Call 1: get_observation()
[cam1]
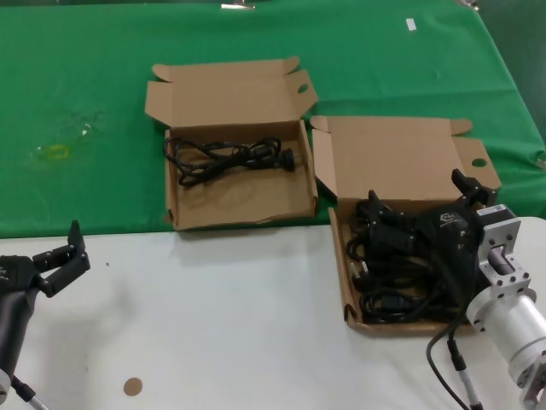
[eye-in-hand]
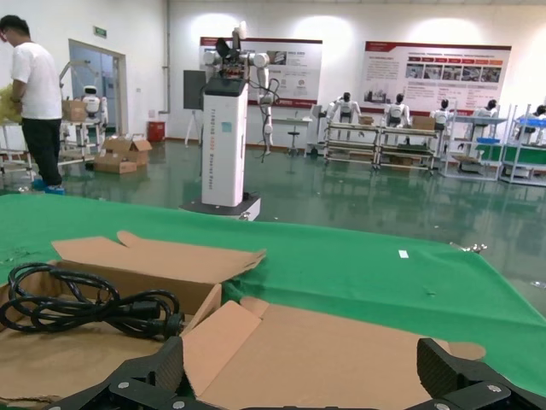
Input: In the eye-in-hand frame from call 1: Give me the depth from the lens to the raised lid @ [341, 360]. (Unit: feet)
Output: about 1.3ft
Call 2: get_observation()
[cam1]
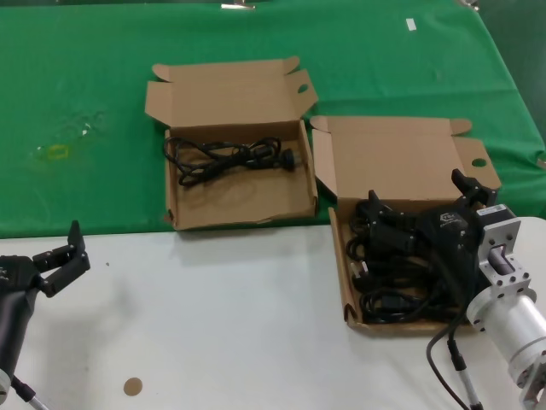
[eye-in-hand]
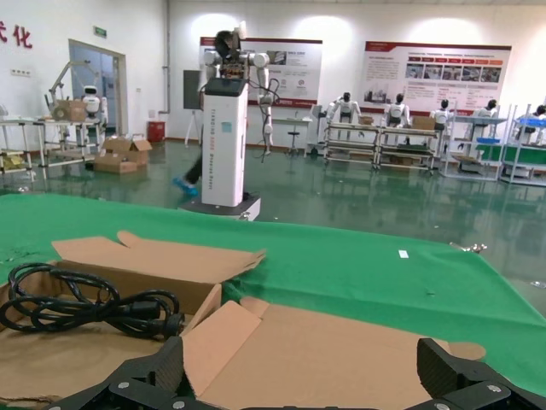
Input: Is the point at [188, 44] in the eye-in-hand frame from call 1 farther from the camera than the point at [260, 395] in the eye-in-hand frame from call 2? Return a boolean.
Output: true
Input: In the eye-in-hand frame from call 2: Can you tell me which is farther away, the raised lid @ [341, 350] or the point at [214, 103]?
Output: the point at [214, 103]
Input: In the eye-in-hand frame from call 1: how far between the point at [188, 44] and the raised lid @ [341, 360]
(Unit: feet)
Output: about 23.8ft
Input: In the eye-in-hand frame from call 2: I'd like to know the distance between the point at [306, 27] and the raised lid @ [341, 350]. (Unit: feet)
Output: about 22.0ft
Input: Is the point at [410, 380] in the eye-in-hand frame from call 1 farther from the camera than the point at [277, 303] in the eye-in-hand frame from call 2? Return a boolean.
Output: false
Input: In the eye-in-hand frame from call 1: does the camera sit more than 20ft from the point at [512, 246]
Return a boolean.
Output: false
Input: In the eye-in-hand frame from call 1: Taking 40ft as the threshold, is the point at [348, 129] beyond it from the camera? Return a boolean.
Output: false
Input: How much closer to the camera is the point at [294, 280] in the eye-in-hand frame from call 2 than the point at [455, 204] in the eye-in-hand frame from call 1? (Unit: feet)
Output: 11.5ft
